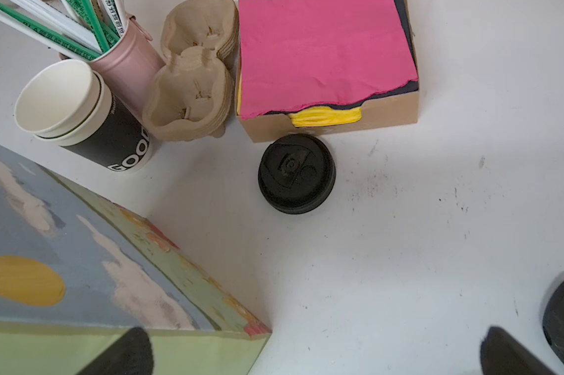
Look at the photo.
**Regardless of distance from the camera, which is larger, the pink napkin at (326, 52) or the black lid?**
The pink napkin.

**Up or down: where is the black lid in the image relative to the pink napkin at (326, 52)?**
Down.

